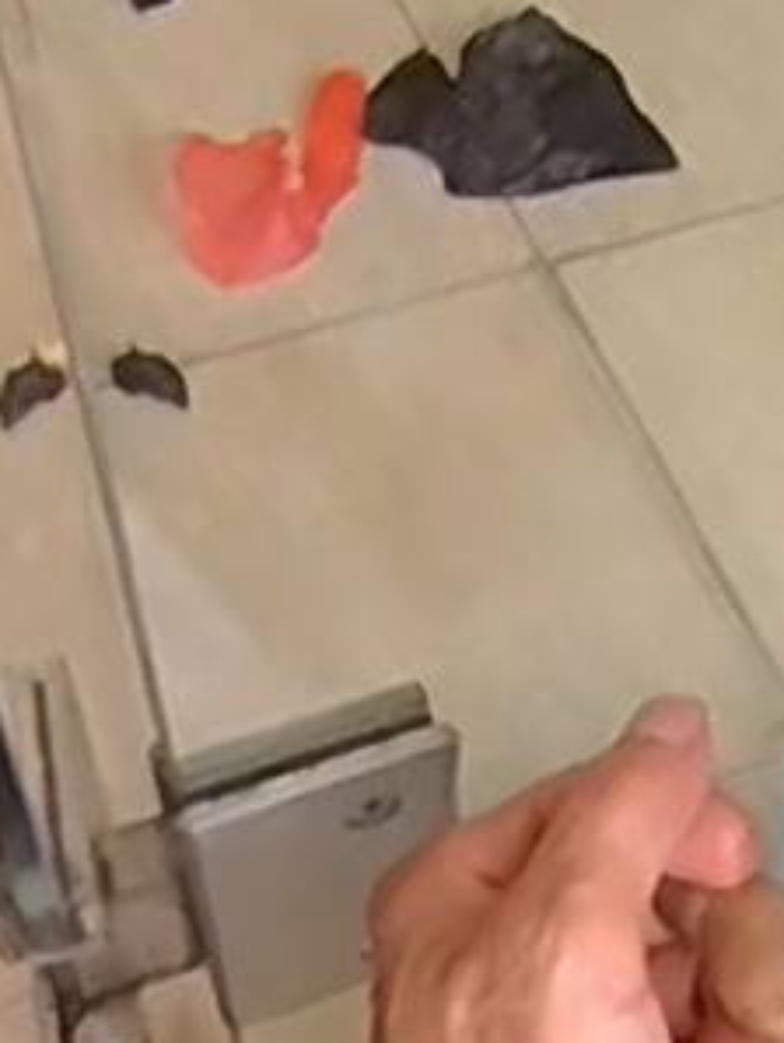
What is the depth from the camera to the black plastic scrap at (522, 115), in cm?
105.0
